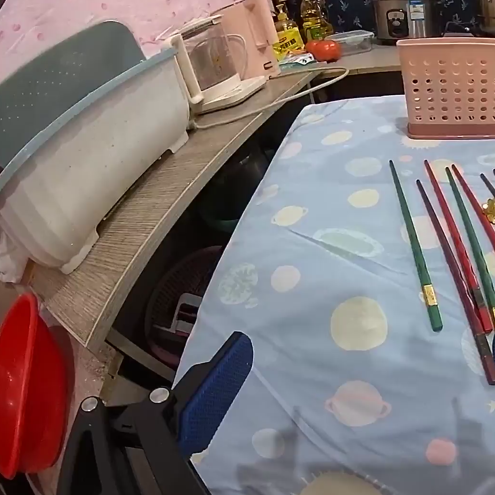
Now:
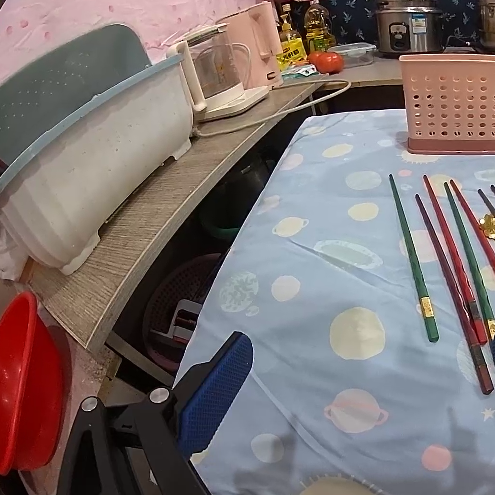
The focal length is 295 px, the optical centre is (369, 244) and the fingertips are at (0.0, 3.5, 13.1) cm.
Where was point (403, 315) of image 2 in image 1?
[406, 304]
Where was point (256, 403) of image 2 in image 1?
[257, 398]
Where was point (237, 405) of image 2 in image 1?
[238, 403]
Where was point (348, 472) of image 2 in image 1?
[351, 467]
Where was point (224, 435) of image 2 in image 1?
[225, 433]
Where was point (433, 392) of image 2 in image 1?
[438, 383]
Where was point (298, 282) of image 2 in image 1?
[299, 272]
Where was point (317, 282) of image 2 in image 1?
[317, 271]
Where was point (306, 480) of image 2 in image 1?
[308, 476]
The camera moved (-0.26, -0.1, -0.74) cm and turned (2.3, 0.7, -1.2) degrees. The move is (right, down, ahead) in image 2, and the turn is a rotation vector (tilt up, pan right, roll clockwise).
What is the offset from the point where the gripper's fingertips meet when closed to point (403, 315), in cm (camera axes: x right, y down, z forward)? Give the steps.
Same point in image 1: (406, 304)
Lens distortion: small
Without the rotation = (406, 304) rotated by (-2.3, -0.7, 1.2) degrees = (401, 317)
Parallax in x = 401 - 403 = -2 px, too small to triangulate
Estimated depth ~ 23.9 cm
Right of the camera ~ 2.8 cm
Down from the camera ~ 5.9 cm
Offset = (right, down, depth) - fingertips = (2.8, 5.9, 23.9) - (0.0, 3.5, 13.1) = (2.8, 2.4, 10.8) cm
If I closed now, would that point be between the fingertips? no
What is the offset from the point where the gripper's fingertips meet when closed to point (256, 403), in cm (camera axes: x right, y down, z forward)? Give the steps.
Same point in image 1: (257, 398)
Lens distortion: too large to triangulate
Estimated depth ~ 19.4 cm
Right of the camera ~ -8.9 cm
Down from the camera ~ 12.4 cm
Offset = (right, down, depth) - fingertips = (-8.9, 12.4, 19.4) - (0.0, 3.5, 13.1) = (-8.9, 8.9, 6.3) cm
If I closed now, would that point be between the fingertips? no
